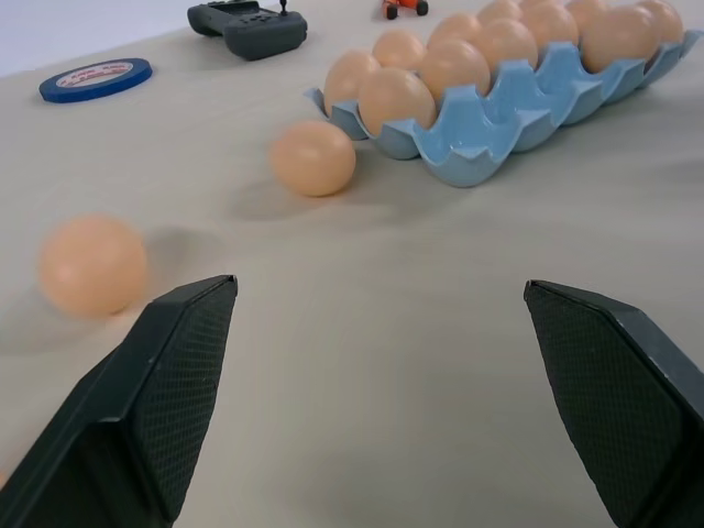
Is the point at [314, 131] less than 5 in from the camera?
No
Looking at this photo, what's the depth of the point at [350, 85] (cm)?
Around 24.6 cm
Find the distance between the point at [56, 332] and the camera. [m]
Around 0.184 m
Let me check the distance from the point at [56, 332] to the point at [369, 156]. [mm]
Around 190 mm
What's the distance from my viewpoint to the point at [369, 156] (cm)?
Around 27.3 cm
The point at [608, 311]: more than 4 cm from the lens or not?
Yes
